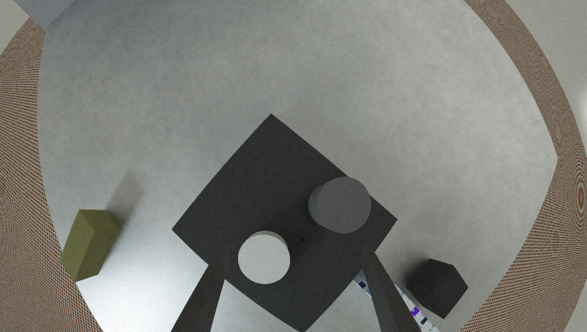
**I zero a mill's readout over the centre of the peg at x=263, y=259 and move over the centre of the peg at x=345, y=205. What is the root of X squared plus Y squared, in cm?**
7.2 centimetres

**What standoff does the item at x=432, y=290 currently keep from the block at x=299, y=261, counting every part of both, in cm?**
7.6 centimetres

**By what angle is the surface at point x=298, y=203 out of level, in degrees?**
0 degrees

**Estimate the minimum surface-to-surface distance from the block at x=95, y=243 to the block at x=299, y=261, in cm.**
8.6 centimetres

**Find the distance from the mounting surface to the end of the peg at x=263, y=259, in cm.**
2.6 centimetres

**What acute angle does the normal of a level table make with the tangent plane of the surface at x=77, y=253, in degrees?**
90 degrees

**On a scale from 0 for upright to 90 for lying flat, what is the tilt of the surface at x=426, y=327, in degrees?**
90 degrees

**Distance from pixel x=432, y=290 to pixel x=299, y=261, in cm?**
14.2 centimetres

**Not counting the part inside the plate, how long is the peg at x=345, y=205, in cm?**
4.7 centimetres

